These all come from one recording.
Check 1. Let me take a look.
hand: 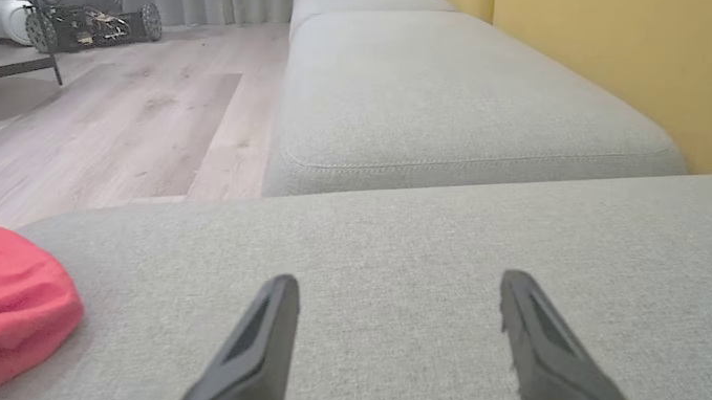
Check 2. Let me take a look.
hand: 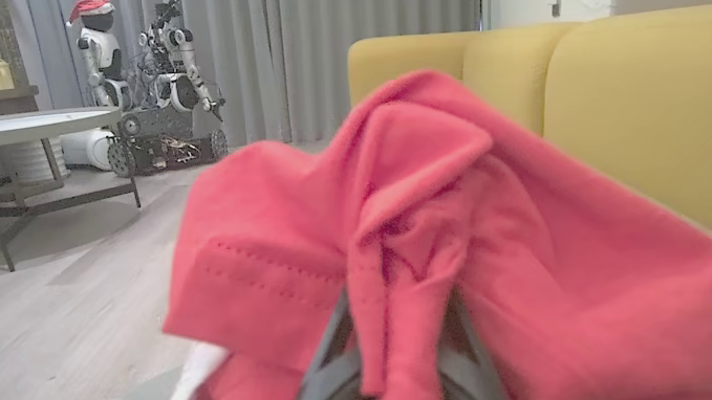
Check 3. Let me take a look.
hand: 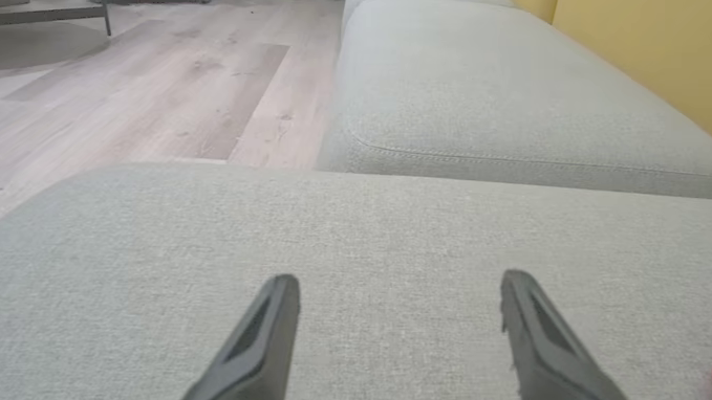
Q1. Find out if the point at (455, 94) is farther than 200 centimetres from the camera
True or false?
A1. False

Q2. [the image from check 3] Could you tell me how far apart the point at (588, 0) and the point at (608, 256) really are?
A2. 118.1 centimetres

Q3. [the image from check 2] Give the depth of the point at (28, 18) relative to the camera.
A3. 371.8 centimetres

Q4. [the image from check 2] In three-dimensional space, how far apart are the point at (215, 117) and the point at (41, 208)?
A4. 146.9 centimetres

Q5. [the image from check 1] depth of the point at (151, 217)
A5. 45.0 centimetres

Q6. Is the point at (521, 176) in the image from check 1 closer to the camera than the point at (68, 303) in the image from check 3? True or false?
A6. False

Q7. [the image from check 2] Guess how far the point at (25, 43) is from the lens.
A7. 367.3 centimetres

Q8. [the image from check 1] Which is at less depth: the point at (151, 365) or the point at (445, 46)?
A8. The point at (151, 365)

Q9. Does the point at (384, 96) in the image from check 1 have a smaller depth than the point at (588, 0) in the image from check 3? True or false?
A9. True

